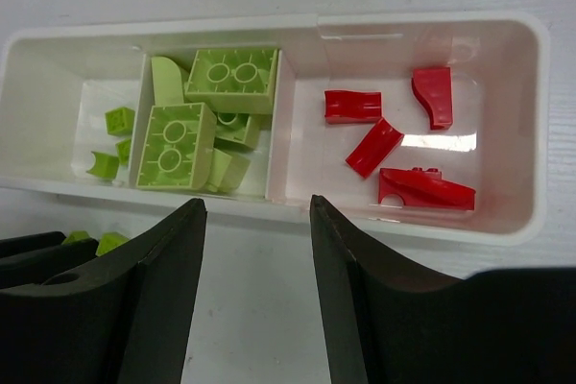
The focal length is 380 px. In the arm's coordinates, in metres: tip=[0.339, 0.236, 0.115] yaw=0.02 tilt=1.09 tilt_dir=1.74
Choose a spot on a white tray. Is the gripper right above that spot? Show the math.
White tray: at (64, 76)
Where the gripper would land: (276, 208)
Error right in the image ≈ -0.167 m
Error up in the image ≈ 0.101 m
Image right, in the arm's axes = (cos(yaw), sin(yaw)) = (cos(0.02), sin(0.02)) = (1.000, 0.020)
Image up, in the arm's axes = (-sin(yaw), cos(yaw)) = (-0.020, 1.000)
Move = error right × image right + error up × image up = -0.167 × (1.000, 0.020) + 0.101 × (-0.020, 1.000) = (-0.169, 0.098) m
Goal = tip + move = (0.339, 0.236) + (-0.169, 0.098) = (0.170, 0.334) m
Distance to move = √((-0.169)² + 0.098²) = 0.195 m
Lined up (within 0.02 m)? 0.195 ≥ 0.02, so no
